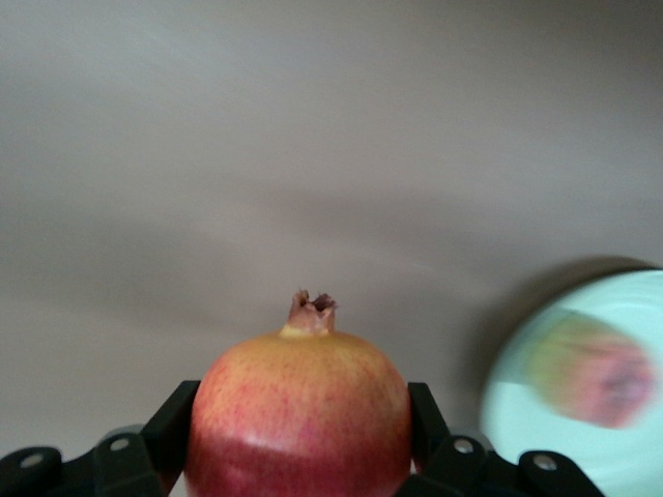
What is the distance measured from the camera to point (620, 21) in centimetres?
26.2

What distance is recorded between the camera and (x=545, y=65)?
0.873 feet

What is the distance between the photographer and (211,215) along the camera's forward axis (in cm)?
27.8

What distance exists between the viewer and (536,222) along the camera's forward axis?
11.54 inches

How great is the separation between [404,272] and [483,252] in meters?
0.060

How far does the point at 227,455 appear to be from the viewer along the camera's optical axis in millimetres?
109

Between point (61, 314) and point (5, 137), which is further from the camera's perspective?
point (61, 314)

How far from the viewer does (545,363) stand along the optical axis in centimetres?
31.3

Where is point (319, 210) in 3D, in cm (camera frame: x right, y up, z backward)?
(-1.0, 2.8, -28.2)

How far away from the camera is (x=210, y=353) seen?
1.004 feet

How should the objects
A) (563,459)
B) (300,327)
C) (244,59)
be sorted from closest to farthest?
(563,459)
(300,327)
(244,59)

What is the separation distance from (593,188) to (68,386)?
421mm

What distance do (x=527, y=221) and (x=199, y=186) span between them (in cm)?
23.6

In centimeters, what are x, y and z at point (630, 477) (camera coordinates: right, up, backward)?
(25.5, -19.6, -34.3)

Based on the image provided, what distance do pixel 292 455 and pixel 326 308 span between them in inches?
2.00

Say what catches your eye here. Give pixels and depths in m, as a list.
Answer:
- peach (592, 372): 0.316 m
- pale green plate (517, 415): 0.323 m
- red apple-like fruit (300, 415): 0.109 m

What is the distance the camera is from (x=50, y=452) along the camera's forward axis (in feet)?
0.343

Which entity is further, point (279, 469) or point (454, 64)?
point (454, 64)
